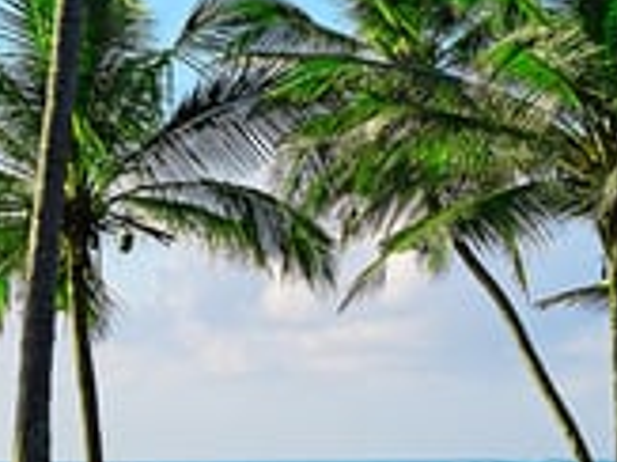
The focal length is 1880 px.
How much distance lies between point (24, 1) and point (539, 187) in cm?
517

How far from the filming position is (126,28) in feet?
60.4

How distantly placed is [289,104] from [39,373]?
21.9 ft

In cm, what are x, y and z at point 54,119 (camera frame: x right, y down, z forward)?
(-150, -68, 1190)

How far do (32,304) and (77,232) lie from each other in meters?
6.78

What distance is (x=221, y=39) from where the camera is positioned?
18611 millimetres

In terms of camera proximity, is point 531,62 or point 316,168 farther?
point 316,168

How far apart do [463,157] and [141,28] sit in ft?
11.0

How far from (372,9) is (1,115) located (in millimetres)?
3920

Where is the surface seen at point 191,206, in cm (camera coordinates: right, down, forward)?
(-108, -24, 1856)

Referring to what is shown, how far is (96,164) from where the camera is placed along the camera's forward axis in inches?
722

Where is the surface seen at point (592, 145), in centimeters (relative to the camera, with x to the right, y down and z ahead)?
(261, -78, 1742)

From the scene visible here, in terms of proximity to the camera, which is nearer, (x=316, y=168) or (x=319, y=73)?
(x=319, y=73)

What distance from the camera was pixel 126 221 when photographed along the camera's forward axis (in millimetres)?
18640

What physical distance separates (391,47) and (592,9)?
3007 millimetres

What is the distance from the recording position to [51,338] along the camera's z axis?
38.2 feet

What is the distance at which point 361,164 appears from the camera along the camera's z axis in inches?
706

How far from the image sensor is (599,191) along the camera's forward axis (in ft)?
56.1

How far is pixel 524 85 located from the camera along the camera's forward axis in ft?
56.1

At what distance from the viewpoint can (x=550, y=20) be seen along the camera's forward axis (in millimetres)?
17533
